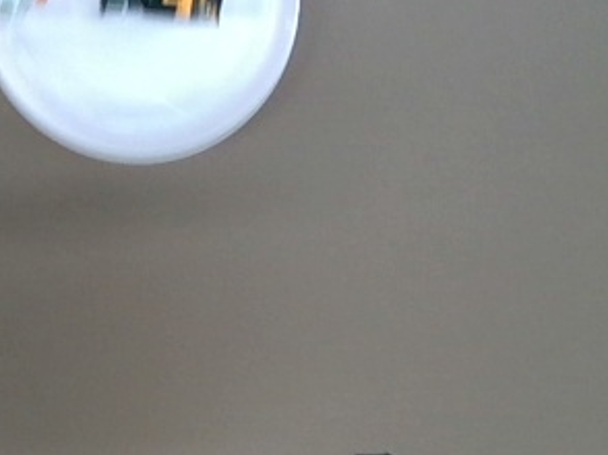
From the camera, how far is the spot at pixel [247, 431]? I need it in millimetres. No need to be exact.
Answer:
564 millimetres
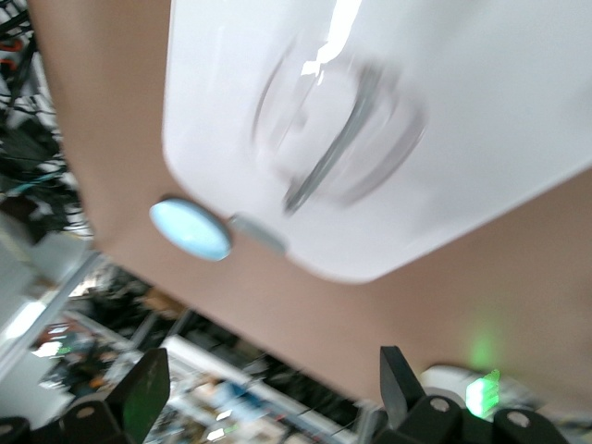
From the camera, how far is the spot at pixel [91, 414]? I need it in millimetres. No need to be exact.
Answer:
102 millimetres
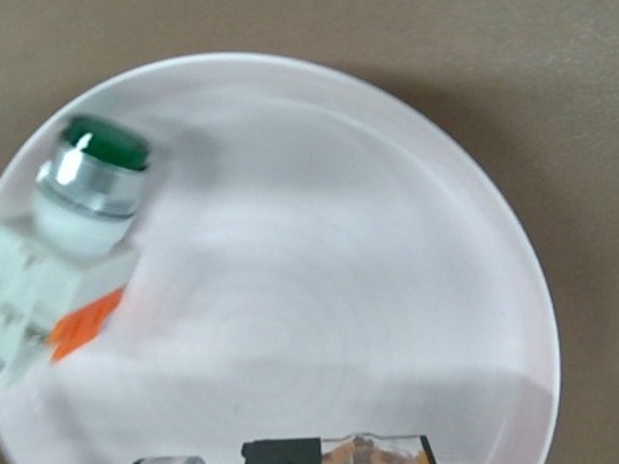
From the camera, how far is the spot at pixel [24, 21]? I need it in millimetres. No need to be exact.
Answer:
200 millimetres
